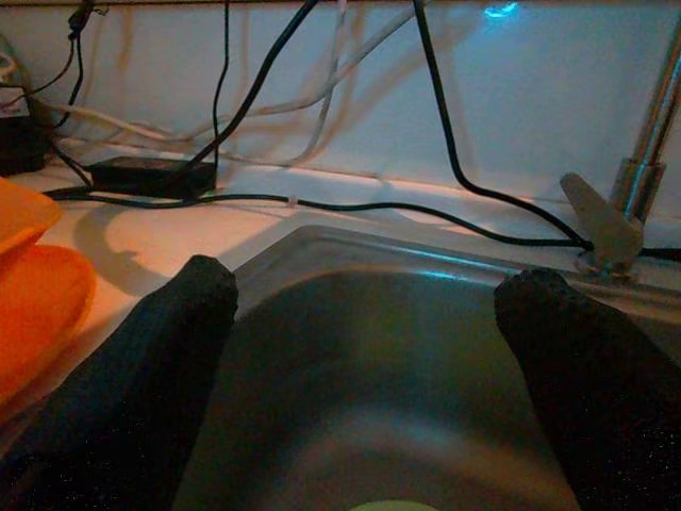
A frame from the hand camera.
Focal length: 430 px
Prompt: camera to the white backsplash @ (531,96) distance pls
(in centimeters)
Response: 34.0 centimetres

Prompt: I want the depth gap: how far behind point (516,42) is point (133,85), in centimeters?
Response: 16.9 centimetres

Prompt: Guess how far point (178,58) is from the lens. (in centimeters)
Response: 45.5 centimetres

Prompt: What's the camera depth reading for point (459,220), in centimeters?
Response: 39.7 centimetres

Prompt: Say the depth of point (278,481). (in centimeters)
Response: 32.2 centimetres

